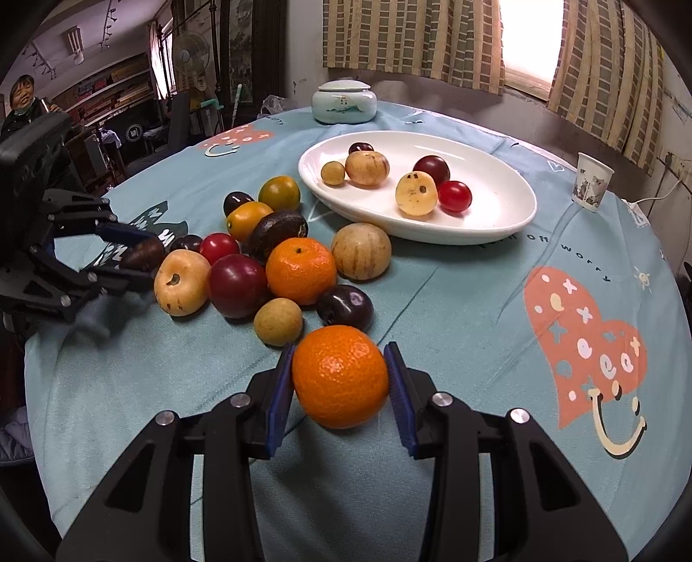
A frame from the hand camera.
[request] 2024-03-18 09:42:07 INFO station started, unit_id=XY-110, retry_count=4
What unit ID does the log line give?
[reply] The unit ID in the log line is XY-110.
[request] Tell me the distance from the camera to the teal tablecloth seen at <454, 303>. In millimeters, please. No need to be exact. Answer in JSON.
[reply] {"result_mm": 167}
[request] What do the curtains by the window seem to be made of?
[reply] They seem to be made of woven fabric.
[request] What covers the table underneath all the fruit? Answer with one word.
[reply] Tablecloth
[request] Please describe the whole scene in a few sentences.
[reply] A black gripper is holding an orange fruit in front of a pile of mixed round fruits on a blue-green surface printed with hearts and smiles. Behind the pile, more of the fruits sit in a white oval dish, with a lidded pot and a patterned cup nearby. Another black gripper reaches in from the left, and patterned curtains hang by a window in the background.
